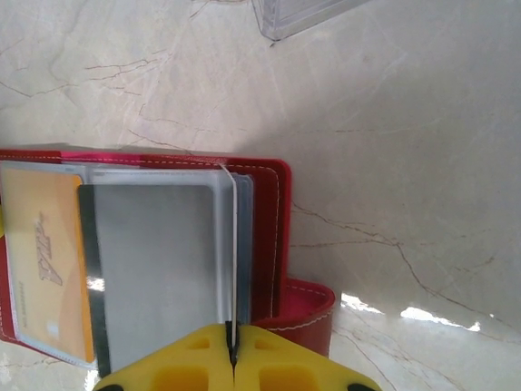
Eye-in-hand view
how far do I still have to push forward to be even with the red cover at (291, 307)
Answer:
Around 2.7 centimeters
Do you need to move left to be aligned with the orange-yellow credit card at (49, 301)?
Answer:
Yes
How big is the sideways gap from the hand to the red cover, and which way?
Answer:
Right by 2.0 centimeters
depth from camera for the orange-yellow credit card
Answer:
Around 16.7 centimeters
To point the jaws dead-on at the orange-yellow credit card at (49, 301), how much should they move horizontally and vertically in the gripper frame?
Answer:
Left by 8.6 centimeters, then down by 3.9 centimeters
